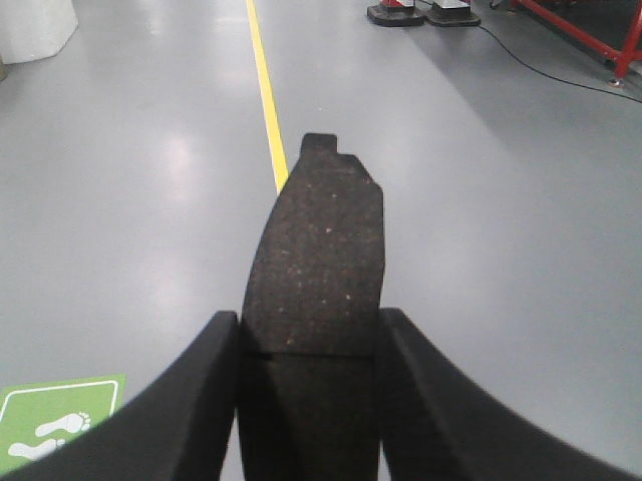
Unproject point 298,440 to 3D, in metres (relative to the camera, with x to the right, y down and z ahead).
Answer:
(-0.003, 0.053, 0.118)

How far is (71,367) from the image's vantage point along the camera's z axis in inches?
49.46

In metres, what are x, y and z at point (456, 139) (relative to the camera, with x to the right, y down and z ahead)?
(0.656, -0.350, 2.206)

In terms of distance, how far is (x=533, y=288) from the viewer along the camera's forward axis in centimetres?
150.7

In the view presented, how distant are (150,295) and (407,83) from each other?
6.037 ft

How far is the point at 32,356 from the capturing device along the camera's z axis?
50.50 inches

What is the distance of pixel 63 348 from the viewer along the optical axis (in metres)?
1.303

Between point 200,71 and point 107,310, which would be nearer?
point 107,310

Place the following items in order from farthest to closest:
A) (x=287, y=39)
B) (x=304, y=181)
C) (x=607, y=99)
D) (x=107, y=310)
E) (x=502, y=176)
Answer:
(x=287, y=39), (x=607, y=99), (x=502, y=176), (x=107, y=310), (x=304, y=181)

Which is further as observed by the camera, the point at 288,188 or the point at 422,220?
the point at 422,220

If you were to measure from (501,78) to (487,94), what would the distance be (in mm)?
254

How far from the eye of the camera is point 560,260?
5.256 feet

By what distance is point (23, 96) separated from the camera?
2470 millimetres

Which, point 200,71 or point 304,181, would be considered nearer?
point 304,181

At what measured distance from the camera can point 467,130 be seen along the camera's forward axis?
7.464 ft

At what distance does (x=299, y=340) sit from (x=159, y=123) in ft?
7.566

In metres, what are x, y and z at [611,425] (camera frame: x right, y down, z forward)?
(0.705, 0.484, 1.160)

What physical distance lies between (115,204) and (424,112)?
147.4 cm

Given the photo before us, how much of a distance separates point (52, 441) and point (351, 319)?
1.196 m

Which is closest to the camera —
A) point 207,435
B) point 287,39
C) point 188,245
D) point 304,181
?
point 207,435

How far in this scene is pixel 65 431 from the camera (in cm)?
109.6

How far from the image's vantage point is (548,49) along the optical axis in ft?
10.161

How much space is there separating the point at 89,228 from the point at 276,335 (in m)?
1.730
